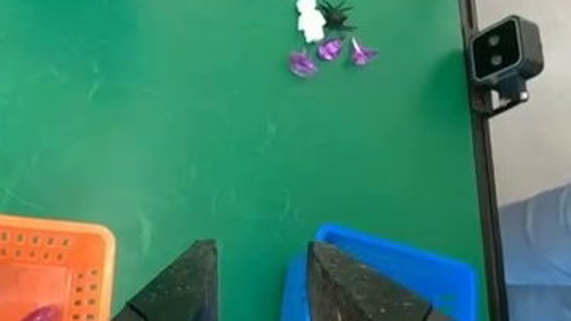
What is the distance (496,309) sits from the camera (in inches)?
16.13

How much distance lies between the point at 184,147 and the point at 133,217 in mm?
56

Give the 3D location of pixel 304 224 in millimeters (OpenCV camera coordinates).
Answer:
(11, 43, 350)

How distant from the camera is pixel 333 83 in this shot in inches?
15.53

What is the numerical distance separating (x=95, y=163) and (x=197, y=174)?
6.4 cm

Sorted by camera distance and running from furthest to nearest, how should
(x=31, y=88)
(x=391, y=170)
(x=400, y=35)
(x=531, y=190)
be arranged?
1. (x=531, y=190)
2. (x=400, y=35)
3. (x=391, y=170)
4. (x=31, y=88)

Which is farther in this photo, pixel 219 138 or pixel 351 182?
pixel 351 182

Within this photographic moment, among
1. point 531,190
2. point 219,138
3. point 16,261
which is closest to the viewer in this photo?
point 16,261

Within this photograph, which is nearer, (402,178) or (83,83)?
(83,83)

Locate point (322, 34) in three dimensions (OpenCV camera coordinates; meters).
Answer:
(0.026, -0.095, 0.398)

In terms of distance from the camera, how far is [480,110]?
46.1 cm

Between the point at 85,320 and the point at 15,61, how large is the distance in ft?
0.518

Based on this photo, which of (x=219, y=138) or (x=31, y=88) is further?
(x=219, y=138)

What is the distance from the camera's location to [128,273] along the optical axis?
0.285 m

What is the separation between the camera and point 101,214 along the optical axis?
0.287 m

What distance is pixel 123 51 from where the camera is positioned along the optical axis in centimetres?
32.1

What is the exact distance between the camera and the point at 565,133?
6.232 feet

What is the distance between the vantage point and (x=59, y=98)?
0.964 ft

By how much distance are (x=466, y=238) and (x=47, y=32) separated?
334mm

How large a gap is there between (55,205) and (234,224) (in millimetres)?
109

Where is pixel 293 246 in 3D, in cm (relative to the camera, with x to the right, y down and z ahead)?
(0.4, 5.7, 34.1)

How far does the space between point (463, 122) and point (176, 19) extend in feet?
0.817

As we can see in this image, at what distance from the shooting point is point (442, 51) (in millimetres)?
460
